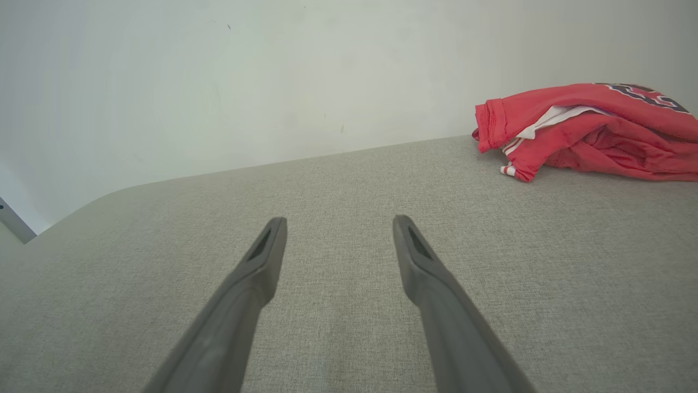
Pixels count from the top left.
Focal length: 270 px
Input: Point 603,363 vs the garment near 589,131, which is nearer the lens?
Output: Point 603,363, it seems.
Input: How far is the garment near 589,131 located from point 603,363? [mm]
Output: That's roughly 218 millimetres.
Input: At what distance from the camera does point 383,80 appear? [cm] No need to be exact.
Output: That's 57 centimetres.
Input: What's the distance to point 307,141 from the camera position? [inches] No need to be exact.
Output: Approximately 26 inches.
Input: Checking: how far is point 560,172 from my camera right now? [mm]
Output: The depth is 288 millimetres.
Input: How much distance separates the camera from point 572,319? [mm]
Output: Around 165 millimetres.
